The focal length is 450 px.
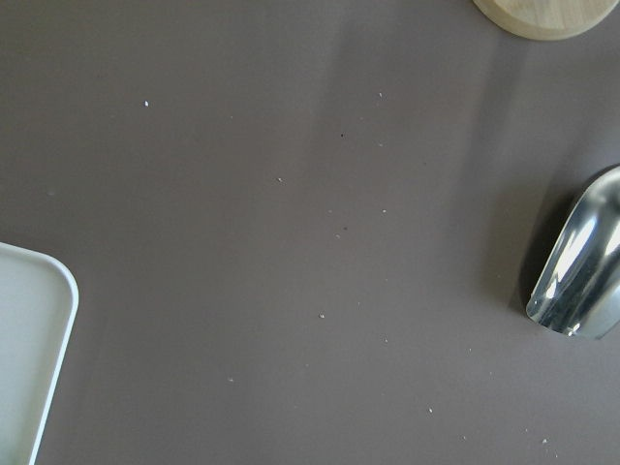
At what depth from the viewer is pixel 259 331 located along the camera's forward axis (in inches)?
13.69

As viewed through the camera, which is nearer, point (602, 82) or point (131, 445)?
point (131, 445)

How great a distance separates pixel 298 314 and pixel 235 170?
122 mm

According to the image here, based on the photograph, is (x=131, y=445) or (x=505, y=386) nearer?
(x=131, y=445)

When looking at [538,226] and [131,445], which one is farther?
[538,226]

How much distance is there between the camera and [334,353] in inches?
13.93

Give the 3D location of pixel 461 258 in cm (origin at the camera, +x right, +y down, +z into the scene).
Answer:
(12.3, 2.2, 36.2)

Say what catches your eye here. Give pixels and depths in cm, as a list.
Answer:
- metal scoop (582,262): 35.1 cm

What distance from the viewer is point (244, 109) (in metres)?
0.342

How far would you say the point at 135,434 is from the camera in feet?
1.119

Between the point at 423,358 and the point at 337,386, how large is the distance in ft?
0.240

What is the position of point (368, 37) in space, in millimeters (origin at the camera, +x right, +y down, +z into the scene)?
(46, -152, 350)

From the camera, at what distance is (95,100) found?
0.332m

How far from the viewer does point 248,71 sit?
0.342 m

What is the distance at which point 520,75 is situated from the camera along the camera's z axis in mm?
361

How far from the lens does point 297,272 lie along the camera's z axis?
1.146 ft

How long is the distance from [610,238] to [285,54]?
11.42 inches

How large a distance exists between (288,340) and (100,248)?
0.521 ft
